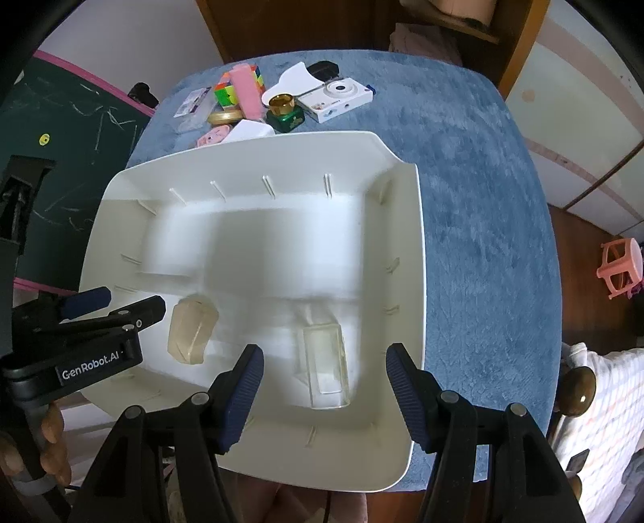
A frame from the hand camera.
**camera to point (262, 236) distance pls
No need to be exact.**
9 inches

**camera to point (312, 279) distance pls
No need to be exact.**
9 inches

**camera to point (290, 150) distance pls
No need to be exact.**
7 inches

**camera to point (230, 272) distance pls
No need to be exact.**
9 inches

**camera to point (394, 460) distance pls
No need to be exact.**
5 inches

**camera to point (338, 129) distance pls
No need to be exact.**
10 inches

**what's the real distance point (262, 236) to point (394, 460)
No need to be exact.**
9 inches

